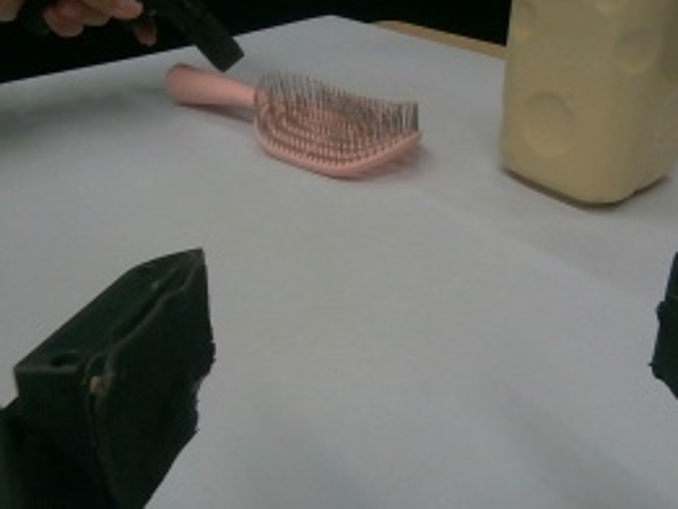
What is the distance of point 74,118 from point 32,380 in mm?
445

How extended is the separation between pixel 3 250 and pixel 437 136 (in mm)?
266

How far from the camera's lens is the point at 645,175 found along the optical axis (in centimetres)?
28.5

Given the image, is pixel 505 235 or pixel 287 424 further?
pixel 505 235

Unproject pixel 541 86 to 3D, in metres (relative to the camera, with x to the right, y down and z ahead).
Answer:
(0.103, -0.085, 0.278)

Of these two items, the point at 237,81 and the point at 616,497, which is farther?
the point at 237,81

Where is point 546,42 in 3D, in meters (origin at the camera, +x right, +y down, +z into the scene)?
(0.101, -0.103, 0.267)

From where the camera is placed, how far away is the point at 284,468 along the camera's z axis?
7.08 inches

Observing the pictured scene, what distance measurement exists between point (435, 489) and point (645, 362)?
9.6 cm

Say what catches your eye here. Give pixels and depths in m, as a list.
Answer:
- hairbrush (339, 131): 0.362 m
- cup (609, 76): 0.249 m

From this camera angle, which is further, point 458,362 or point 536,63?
point 536,63

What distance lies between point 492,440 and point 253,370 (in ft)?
0.297

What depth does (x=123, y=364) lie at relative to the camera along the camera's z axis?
0.221ft

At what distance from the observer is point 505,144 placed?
12.40 inches

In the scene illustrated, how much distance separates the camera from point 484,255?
265 mm

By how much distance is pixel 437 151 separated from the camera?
0.364 m

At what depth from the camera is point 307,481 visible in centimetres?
17.6

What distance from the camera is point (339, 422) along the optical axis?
0.633ft
